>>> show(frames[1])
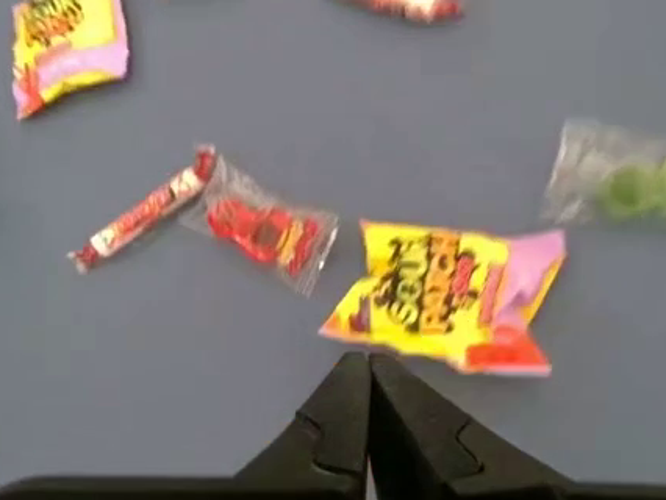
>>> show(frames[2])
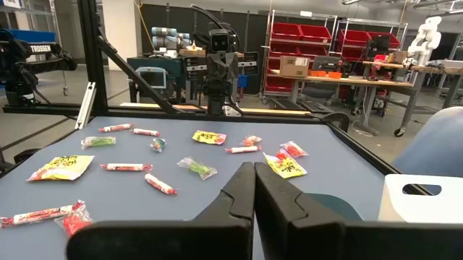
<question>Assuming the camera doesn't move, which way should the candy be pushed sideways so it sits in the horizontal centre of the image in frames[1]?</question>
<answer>right</answer>
